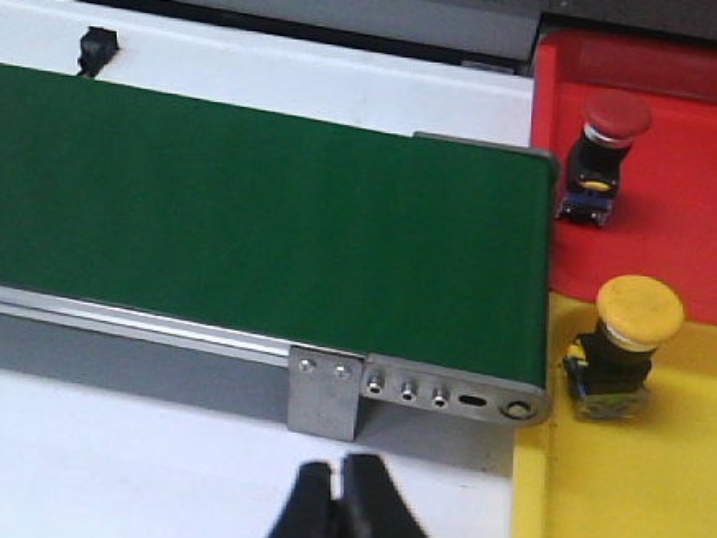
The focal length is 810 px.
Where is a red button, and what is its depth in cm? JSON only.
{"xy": [615, 112], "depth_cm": 44.8}
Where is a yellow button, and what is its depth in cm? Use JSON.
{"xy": [642, 311], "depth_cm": 36.0}
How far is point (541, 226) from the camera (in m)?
0.404
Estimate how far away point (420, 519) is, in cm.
37.4
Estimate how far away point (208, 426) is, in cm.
40.0
